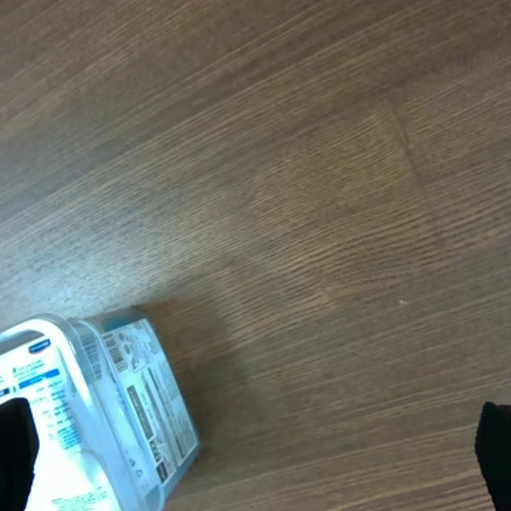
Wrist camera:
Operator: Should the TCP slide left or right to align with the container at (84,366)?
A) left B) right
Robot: A
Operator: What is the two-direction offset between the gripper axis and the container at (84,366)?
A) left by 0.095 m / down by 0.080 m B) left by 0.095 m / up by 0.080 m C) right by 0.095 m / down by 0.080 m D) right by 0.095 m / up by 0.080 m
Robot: A
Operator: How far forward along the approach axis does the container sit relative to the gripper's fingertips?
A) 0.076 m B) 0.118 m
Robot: B
